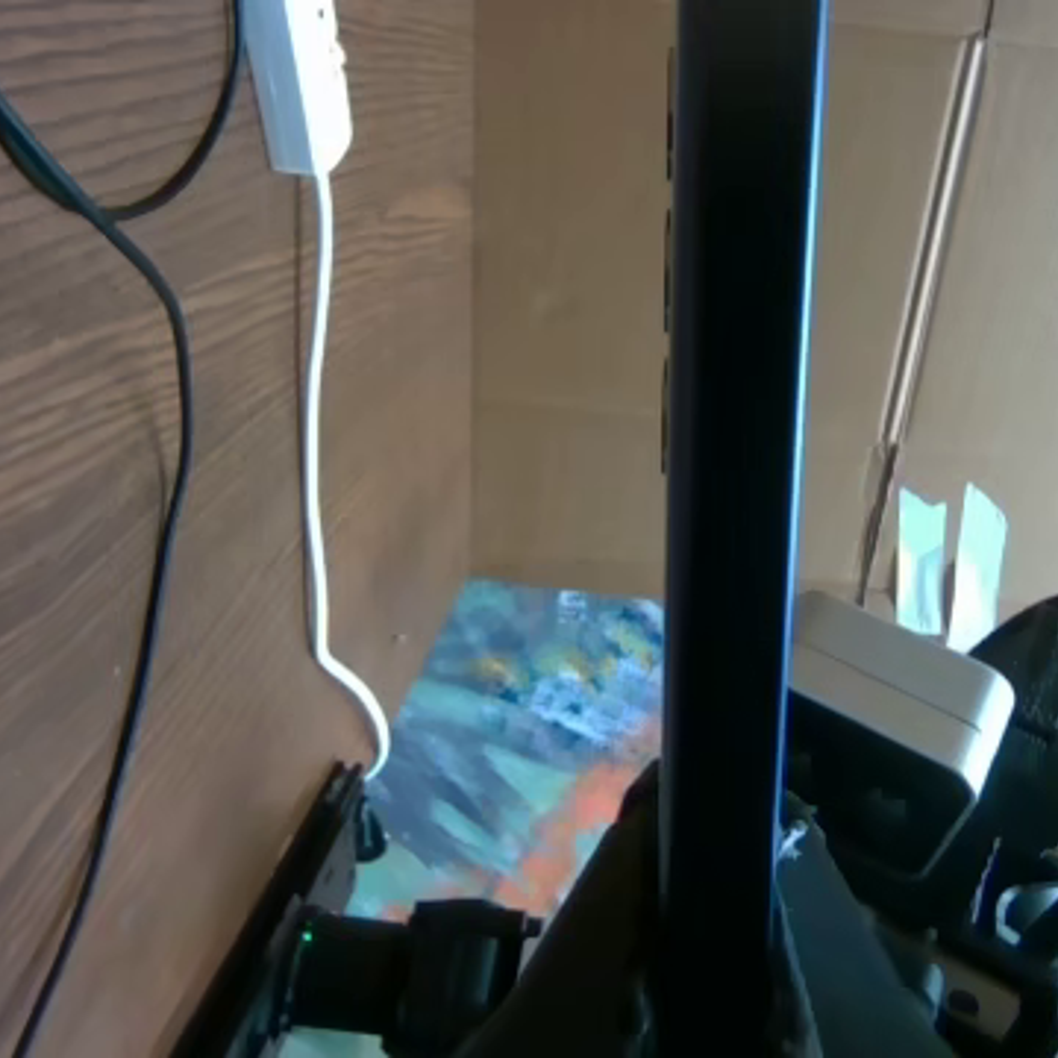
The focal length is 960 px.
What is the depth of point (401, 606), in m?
0.82
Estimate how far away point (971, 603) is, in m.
1.09
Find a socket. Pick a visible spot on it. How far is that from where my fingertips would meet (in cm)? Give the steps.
Where the fingertips would meet: at (663, 869), depth ≈ 9.5 cm
Socket: at (295, 48), depth ≈ 44.0 cm
Ahead = object depth − fingertip depth = 44.0 − 9.5 = 34.5 cm
Right of the fingertips ≈ -17.4 cm
Down from the fingertips ≈ -25.8 cm
Straight-line distance = √(ahead² + right² + down²) = √(34.5² + (-17.4)² + (-25.8)²) = 46.5 cm
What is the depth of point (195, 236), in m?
0.42
